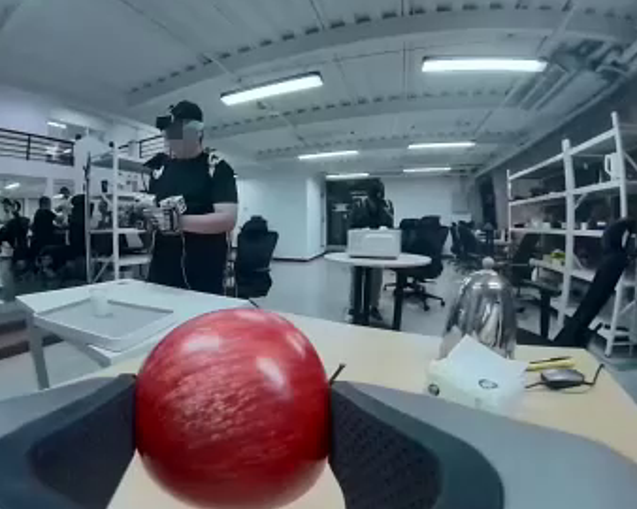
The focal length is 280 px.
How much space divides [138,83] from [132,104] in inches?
11.38

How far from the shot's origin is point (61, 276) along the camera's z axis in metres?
2.765

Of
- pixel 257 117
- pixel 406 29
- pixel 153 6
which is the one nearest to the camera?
pixel 153 6

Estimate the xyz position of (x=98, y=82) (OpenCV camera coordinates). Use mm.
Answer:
(-2480, -2101, 2356)

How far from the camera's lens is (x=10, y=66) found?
4.625ft

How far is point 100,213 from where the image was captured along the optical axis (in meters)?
2.623

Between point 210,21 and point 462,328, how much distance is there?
2788 mm

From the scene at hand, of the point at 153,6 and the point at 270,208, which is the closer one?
the point at 153,6

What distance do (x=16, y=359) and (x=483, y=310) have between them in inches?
110.61

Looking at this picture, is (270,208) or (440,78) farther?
(270,208)

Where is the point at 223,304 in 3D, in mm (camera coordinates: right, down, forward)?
(-336, 185, 978)

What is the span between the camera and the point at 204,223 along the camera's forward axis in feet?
3.740

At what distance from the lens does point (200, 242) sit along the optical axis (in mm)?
1224

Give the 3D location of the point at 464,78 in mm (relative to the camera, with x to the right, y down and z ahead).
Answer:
(1942, -2121, 3217)

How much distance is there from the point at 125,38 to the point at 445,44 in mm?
3142

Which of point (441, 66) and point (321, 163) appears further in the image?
point (321, 163)

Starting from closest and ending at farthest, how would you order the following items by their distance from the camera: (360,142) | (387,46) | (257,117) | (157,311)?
(157,311) → (387,46) → (257,117) → (360,142)

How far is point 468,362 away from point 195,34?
300.7 centimetres

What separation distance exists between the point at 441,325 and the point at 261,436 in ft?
10.957

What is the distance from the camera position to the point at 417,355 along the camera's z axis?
66.6 cm

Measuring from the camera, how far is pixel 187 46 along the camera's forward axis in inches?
83.68

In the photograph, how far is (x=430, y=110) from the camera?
3850 millimetres

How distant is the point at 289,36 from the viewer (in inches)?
90.88
